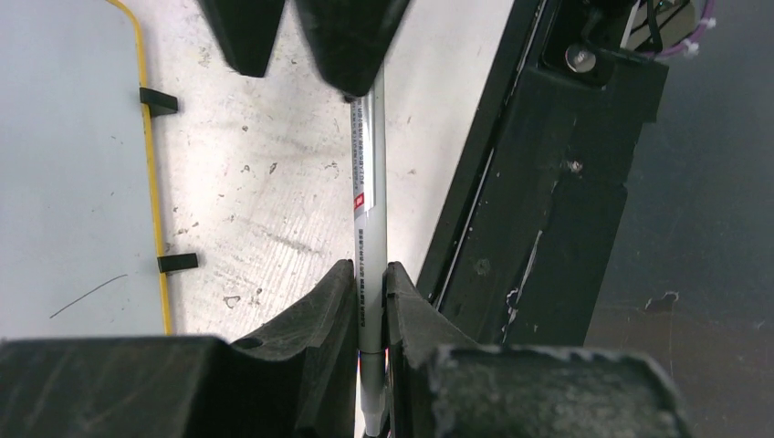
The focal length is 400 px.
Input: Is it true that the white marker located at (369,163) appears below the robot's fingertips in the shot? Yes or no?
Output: No
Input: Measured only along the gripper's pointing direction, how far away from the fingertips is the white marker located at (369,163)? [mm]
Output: 8 mm
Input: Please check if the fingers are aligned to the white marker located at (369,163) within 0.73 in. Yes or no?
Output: No
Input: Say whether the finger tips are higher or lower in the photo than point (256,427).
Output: Higher
